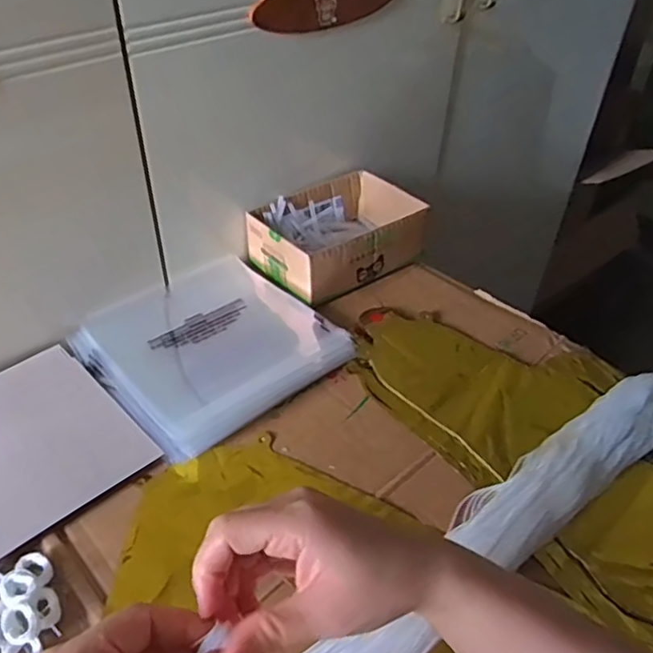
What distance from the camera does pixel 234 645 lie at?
24.6 cm

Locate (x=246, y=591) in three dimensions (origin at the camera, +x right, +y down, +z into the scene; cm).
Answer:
(-3.9, 12.9, 29.4)

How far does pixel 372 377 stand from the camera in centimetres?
61.3

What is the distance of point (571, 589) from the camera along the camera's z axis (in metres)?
0.47

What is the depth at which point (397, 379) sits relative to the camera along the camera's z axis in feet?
2.00

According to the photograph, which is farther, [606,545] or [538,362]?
[538,362]

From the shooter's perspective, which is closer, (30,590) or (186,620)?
(186,620)

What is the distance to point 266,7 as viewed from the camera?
1.972ft

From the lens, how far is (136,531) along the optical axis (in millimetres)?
473

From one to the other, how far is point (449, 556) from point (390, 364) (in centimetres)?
33.5

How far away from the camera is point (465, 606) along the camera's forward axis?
291 millimetres

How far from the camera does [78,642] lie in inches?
9.02

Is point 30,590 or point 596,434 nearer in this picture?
point 30,590

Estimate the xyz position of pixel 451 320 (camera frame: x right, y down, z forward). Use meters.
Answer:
(0.141, -0.007, 0.692)

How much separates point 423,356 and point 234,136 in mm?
371

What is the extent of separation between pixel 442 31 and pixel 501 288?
2.508 feet

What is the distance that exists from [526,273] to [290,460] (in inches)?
41.44

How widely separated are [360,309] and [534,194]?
81.6 cm

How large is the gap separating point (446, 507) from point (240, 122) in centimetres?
52.1

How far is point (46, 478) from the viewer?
50.5 cm

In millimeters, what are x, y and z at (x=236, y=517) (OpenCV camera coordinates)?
(-40, 84, 267)

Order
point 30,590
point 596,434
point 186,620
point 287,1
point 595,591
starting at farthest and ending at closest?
point 287,1 → point 596,434 → point 595,591 → point 30,590 → point 186,620

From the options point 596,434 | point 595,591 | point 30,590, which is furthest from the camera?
point 596,434
